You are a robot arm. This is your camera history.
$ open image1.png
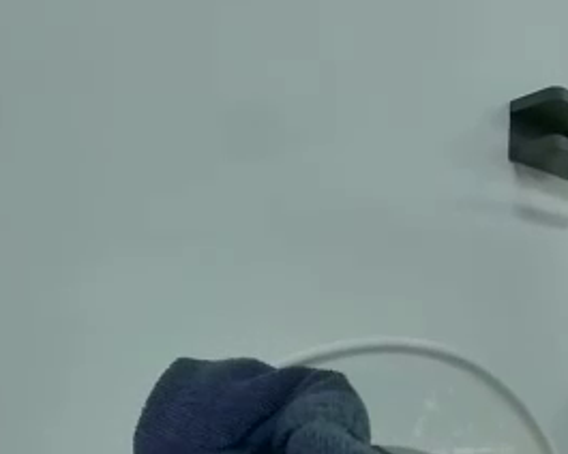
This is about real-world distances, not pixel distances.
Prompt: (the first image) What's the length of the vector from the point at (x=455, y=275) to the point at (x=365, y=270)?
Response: about 5.8 inches

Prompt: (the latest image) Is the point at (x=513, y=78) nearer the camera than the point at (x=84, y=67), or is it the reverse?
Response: the point at (x=84, y=67)

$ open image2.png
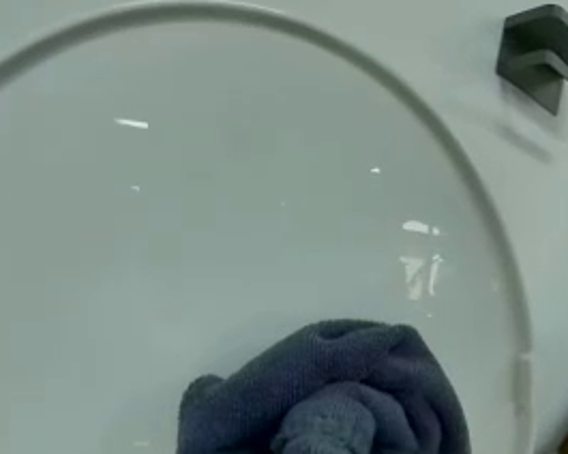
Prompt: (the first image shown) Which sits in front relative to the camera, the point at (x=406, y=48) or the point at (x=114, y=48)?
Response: the point at (x=114, y=48)

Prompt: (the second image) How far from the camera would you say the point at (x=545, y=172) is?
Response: about 18.8 inches

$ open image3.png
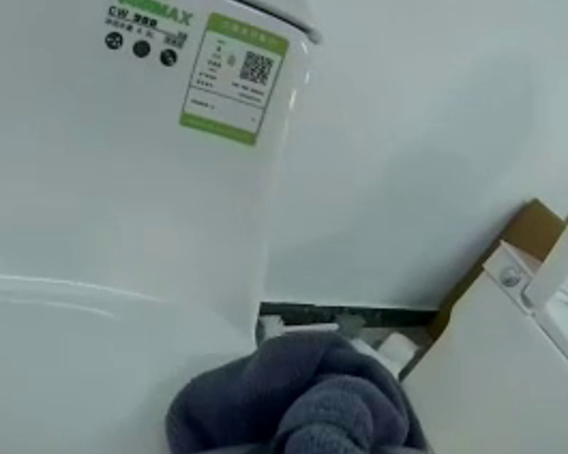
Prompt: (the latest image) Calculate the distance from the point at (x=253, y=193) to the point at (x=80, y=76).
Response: about 5.2 inches

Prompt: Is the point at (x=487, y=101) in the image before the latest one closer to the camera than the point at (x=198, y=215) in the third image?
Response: no

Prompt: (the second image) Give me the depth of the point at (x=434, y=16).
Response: about 15.4 inches

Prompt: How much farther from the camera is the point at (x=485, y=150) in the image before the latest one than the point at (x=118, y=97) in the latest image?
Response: 10.2 inches

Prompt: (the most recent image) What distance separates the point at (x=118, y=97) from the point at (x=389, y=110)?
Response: about 21.4 inches

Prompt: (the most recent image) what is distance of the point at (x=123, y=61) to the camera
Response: about 7.0 inches

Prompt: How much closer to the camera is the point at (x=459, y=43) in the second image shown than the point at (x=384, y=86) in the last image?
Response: 6.9 inches

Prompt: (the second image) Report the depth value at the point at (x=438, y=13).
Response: about 15.4 inches

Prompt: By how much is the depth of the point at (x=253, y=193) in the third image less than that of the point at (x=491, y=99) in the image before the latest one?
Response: 7.8 inches

